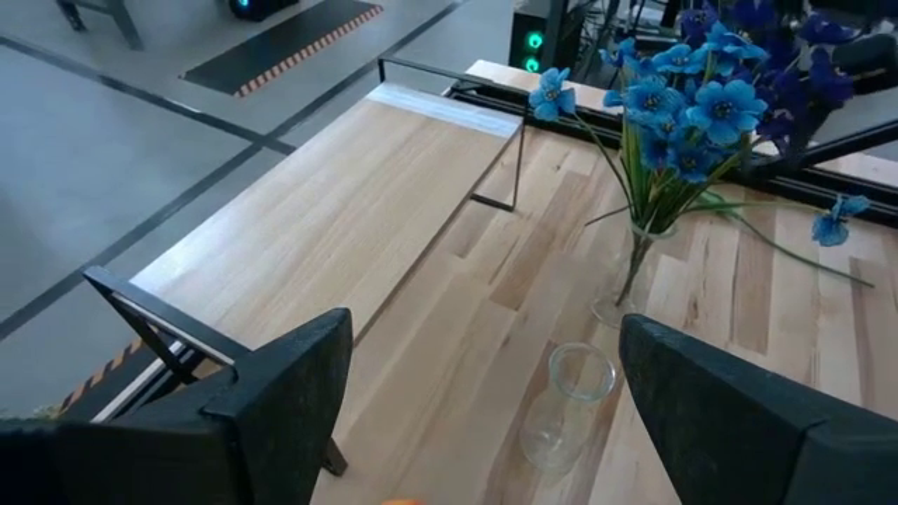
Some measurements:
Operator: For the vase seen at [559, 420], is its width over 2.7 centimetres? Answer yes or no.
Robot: Yes
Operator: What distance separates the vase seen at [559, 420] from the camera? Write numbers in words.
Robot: Forty-five centimetres
